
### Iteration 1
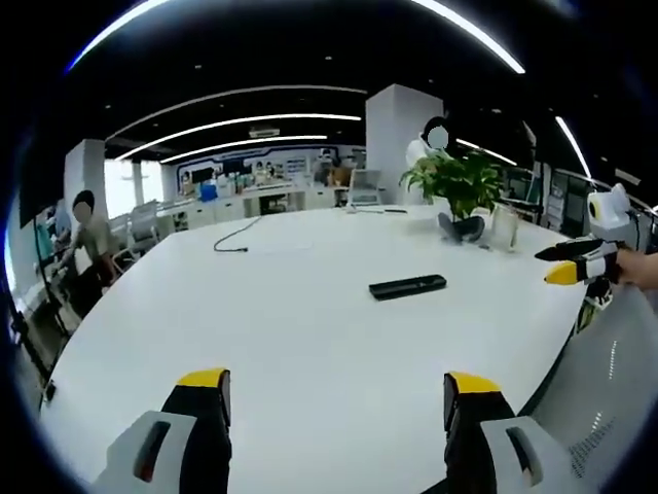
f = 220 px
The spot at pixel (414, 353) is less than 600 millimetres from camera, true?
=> yes
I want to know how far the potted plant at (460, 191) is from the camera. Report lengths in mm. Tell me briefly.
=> Around 631 millimetres.
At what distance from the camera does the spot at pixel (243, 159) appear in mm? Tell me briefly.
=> 4723 millimetres.
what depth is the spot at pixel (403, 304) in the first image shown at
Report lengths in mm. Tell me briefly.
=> Depth: 346 millimetres.
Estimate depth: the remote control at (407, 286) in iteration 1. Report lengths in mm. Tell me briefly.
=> It's about 374 millimetres away.

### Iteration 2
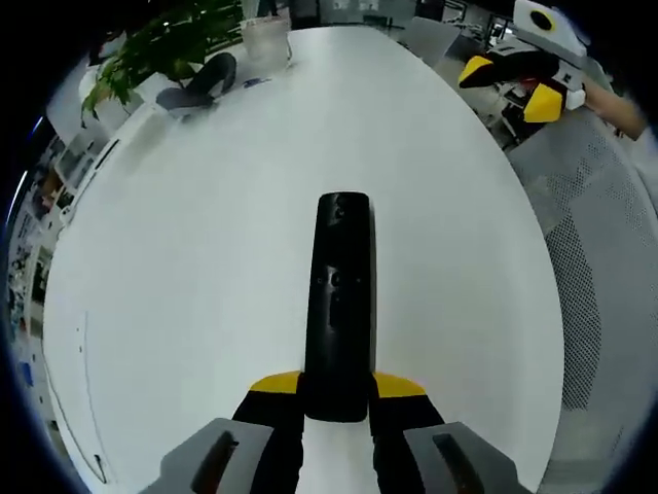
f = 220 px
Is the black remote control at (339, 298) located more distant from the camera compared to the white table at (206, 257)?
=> no

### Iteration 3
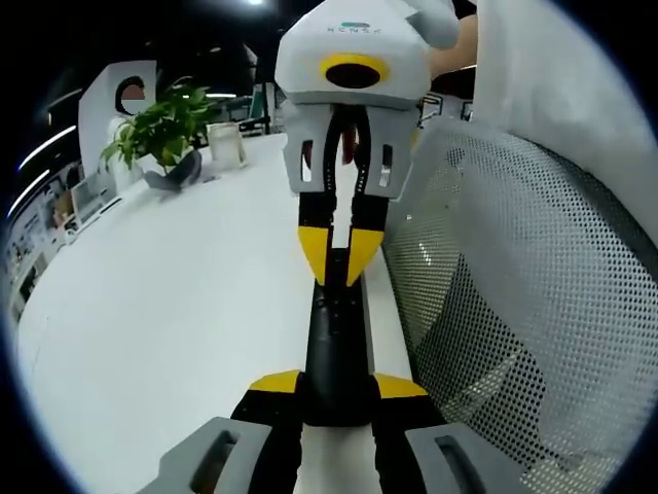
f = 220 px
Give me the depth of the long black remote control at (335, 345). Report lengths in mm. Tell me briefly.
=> Somewhere near 127 millimetres.

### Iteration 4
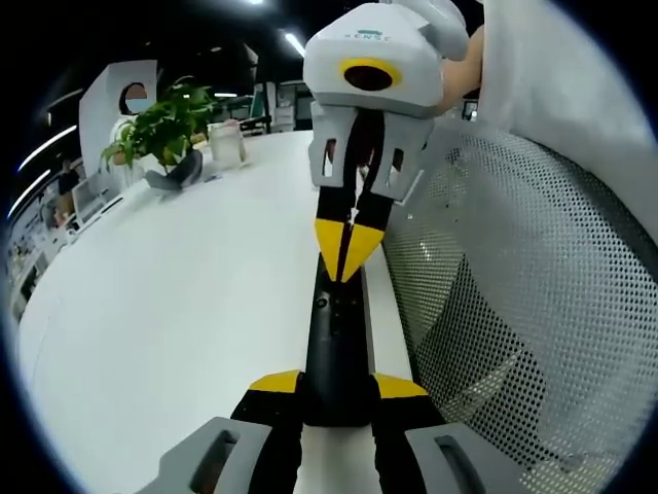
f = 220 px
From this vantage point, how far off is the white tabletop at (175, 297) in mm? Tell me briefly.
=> Close to 170 millimetres.
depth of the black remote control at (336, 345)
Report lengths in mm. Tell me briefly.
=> The depth is 128 millimetres.
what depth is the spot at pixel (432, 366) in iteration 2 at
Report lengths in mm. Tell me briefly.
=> About 125 millimetres.
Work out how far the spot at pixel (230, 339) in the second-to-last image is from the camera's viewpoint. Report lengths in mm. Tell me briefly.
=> I'd estimate 145 millimetres.
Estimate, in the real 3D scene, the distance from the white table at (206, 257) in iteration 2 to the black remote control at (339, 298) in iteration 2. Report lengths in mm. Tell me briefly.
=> 118 millimetres
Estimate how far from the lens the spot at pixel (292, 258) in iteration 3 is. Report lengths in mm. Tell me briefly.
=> I'd say 219 millimetres.
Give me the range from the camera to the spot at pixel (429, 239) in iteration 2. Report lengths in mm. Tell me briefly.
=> Close to 155 millimetres.
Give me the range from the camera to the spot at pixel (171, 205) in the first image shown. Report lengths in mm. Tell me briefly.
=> Estimated at 3185 millimetres.
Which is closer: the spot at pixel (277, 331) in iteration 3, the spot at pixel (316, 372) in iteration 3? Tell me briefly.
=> The spot at pixel (316, 372) in iteration 3, by the look of it.
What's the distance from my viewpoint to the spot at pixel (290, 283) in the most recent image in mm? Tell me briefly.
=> 192 millimetres.
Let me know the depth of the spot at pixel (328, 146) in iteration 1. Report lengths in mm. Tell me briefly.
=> The spot at pixel (328, 146) in iteration 1 sits about 5348 millimetres away.
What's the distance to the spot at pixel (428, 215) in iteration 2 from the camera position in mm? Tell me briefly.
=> Around 163 millimetres.
